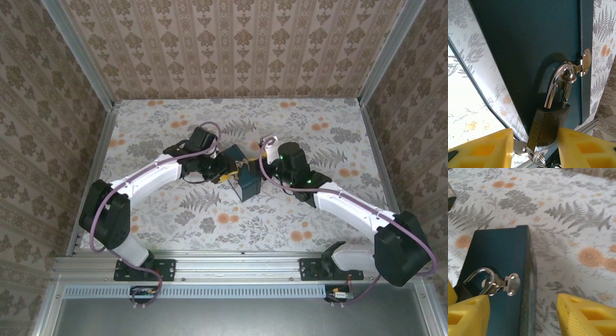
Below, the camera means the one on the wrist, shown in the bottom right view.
**Report the distance the hasp near x=510, y=284 lies ahead of the fingertips along the gripper's heading. Answer in cm. Return JSON.**
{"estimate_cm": 5.2}

**aim check on the hasp near x=510, y=284, tolerance 2 centimetres
Return JSON.**
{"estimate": false}

**Horizontal alignment with the box near x=501, y=251 requires moving which way, left or right? Return JSON.**
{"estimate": "left"}

**Estimate depth: the box near x=501, y=251. Answer in cm. Return JSON.**
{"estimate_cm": 17.5}

